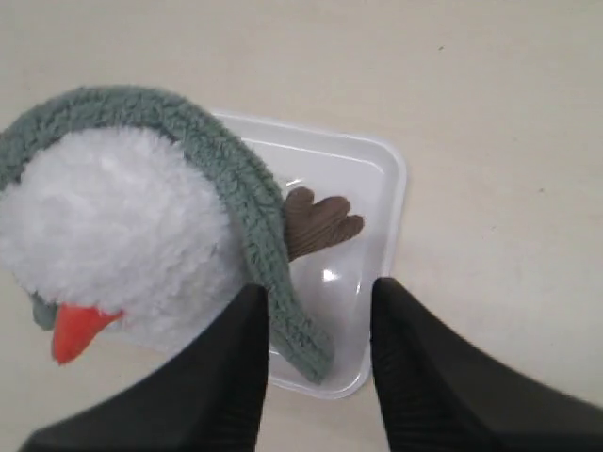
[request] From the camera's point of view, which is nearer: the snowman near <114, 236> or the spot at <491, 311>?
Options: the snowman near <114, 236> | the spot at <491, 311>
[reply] the snowman near <114, 236>
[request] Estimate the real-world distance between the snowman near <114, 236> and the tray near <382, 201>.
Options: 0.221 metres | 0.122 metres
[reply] 0.221 metres
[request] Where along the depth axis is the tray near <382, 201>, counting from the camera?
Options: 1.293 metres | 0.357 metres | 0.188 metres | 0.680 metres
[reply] 0.357 metres
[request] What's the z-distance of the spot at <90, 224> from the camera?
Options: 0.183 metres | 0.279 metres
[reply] 0.183 metres
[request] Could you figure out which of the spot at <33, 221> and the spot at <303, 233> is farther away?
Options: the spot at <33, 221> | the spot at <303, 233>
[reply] the spot at <303, 233>
